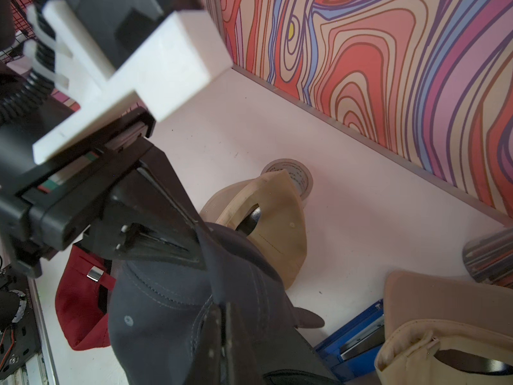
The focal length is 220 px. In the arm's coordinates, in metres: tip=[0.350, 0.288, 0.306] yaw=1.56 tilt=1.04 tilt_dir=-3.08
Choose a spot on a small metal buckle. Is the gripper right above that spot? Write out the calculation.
Small metal buckle: at (96, 271)
Spot straight below the gripper: (250, 335)
Gap right in the image ≈ -0.257 m
Gap up in the image ≈ 0.083 m
Image right, in the arm's axes = (cos(yaw), sin(yaw)) = (cos(1.56), sin(1.56)) = (0.011, 1.000)
Image up, in the arm's axes = (-sin(yaw), cos(yaw)) = (-1.000, 0.011)
Move = gap right × image right + gap up × image up = -0.257 × (0.011, 1.000) + 0.083 × (-1.000, 0.011) = (-0.086, -0.256) m
New position = tip + move = (0.350, 0.288) + (-0.086, -0.256) = (0.264, 0.032) m
Distance to move = √((-0.086)² + (-0.256)²) = 0.270 m
Lined up (within 0.02 m)? 0.270 ≥ 0.02, so no
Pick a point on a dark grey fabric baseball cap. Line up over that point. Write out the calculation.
Dark grey fabric baseball cap: at (164, 295)
Spot straight below the gripper: (250, 335)
Gap right in the image ≈ -0.051 m
Gap up in the image ≈ 0.016 m
Image right, in the arm's axes = (cos(yaw), sin(yaw)) = (cos(1.56), sin(1.56)) = (0.011, 1.000)
Image up, in the arm's axes = (-sin(yaw), cos(yaw)) = (-1.000, 0.011)
Move = gap right × image right + gap up × image up = -0.051 × (0.011, 1.000) + 0.016 × (-1.000, 0.011) = (-0.017, -0.051) m
New position = tip + move = (0.350, 0.288) + (-0.017, -0.051) = (0.333, 0.237) m
Distance to move = √((-0.017)² + (-0.051)²) = 0.054 m
Lined up before the move (within 0.02 m)? 0.054 ≥ 0.02, so no
